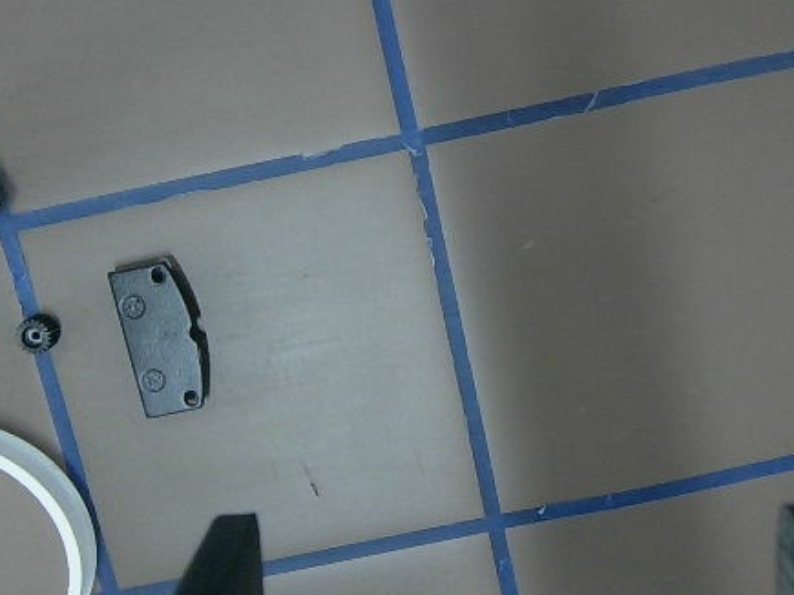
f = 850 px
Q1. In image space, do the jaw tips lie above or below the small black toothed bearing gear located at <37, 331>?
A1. Below.

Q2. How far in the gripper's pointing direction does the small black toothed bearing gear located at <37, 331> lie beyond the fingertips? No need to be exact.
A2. ~32 cm.

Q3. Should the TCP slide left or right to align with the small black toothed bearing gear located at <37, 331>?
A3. Left.

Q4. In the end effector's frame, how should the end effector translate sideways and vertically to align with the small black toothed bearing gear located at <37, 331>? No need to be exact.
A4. Left: 25 cm and down: 4 cm.

